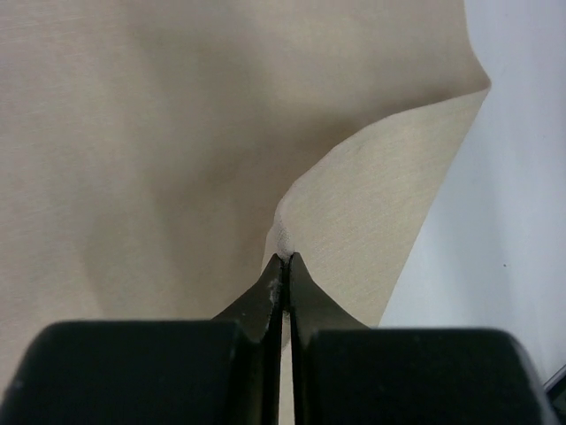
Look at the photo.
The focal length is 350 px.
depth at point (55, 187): 18.7 centimeters
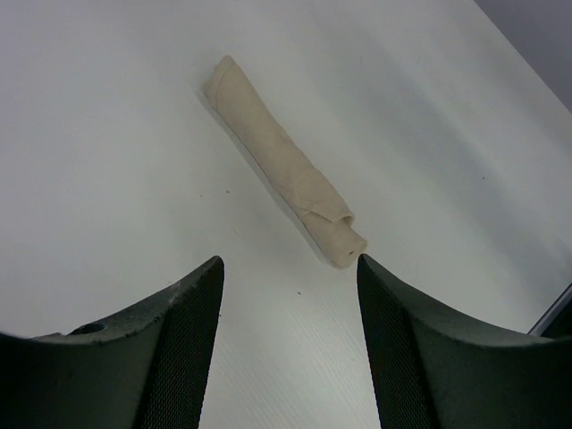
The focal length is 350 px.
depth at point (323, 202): 38.2 centimeters
